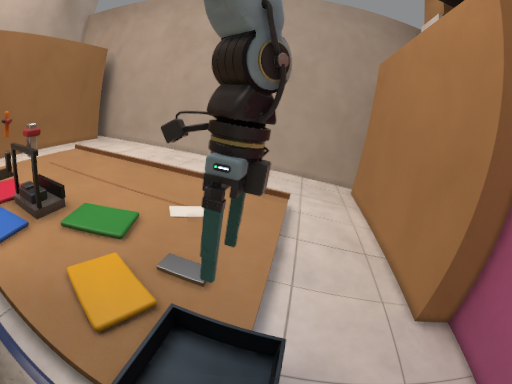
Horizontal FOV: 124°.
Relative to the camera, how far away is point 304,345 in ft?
1.457

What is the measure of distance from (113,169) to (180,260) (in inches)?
35.62

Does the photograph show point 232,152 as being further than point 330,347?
No

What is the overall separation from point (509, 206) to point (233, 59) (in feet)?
2.442

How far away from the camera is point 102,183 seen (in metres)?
0.951

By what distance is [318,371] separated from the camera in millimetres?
377

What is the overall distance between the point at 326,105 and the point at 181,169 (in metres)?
1.246

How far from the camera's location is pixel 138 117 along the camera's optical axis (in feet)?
7.033

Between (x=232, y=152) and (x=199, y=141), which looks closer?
(x=232, y=152)

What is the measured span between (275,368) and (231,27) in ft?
1.471

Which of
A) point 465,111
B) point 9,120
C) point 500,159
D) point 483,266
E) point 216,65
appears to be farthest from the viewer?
point 9,120

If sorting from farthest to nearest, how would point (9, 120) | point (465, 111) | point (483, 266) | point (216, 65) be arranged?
point (9, 120) > point (465, 111) > point (483, 266) > point (216, 65)

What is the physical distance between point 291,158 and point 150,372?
6.037 ft

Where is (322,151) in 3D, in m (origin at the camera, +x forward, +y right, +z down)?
(1.886, 0.552, -0.336)

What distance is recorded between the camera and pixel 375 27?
4.825 feet

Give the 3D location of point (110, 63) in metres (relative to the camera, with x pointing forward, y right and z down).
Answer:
(2.034, -1.645, -1.453)

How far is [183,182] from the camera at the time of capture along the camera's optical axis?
1.173 metres

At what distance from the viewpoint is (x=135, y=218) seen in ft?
2.330

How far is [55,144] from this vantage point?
1606 mm

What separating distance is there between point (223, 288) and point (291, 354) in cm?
22.1

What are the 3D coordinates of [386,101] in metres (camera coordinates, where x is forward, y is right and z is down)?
(1.232, 0.808, -0.560)

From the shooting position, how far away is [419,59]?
78.1 centimetres

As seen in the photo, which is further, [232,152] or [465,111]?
[465,111]
